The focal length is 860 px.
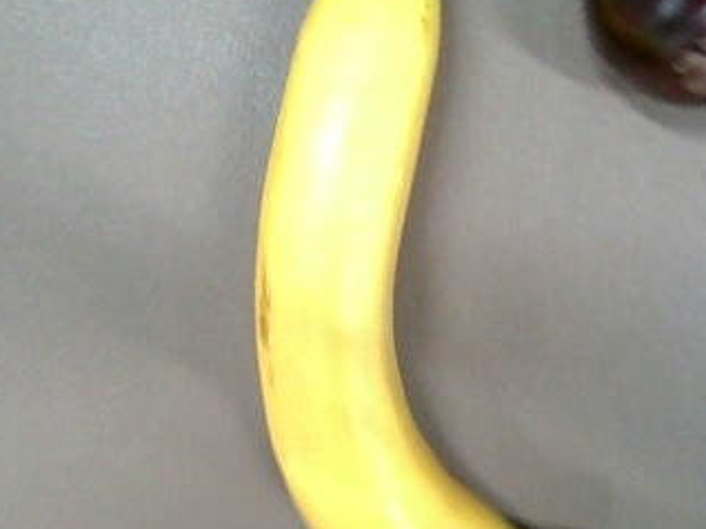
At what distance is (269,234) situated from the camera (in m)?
0.22

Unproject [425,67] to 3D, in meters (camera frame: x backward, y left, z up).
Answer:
(-0.216, -0.018, 0.048)

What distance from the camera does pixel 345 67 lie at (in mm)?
210

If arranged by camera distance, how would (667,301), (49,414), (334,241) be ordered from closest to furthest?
(334,241)
(667,301)
(49,414)

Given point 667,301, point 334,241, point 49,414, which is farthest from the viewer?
point 49,414

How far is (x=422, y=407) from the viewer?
0.25 metres

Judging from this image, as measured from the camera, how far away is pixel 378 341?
8.60 inches

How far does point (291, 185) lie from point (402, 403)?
6.4cm

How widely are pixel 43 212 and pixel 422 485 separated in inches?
5.39

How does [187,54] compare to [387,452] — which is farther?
[187,54]

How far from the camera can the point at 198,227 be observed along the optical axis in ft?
0.83

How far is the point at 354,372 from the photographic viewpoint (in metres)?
0.22

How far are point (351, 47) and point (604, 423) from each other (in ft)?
0.42

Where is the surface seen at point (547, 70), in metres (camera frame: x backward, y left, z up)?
(-0.240, -0.053, 0.052)

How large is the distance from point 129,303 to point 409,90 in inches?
4.22

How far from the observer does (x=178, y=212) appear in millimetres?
254

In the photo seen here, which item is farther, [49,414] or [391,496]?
[49,414]

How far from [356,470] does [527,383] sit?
6.2cm

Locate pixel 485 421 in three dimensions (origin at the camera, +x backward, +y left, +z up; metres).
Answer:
(-0.253, -0.039, -0.047)

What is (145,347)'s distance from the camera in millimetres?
260

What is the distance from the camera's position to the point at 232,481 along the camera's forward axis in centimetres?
26.3

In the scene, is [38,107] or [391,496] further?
[38,107]

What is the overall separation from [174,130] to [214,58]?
0.02 meters
